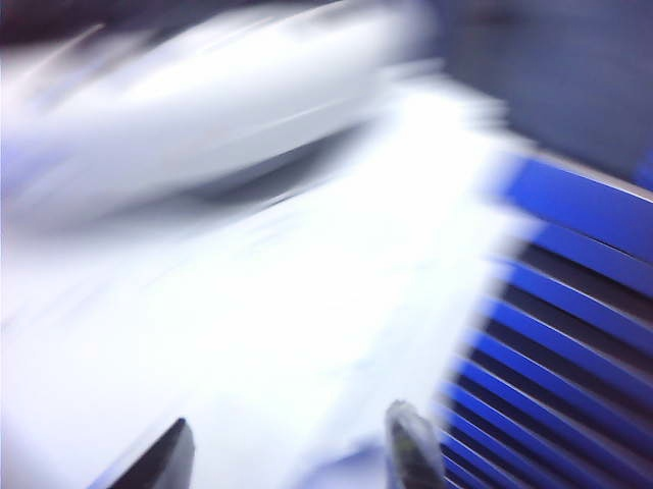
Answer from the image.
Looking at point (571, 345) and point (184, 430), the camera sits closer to point (184, 430).
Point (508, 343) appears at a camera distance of 0.449 m.
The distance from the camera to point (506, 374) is 0.466 m.
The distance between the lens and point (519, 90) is 0.364 m.
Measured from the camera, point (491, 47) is 0.364 m away.
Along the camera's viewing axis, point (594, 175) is 0.349 m out.
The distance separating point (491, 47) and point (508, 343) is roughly 0.269 m.
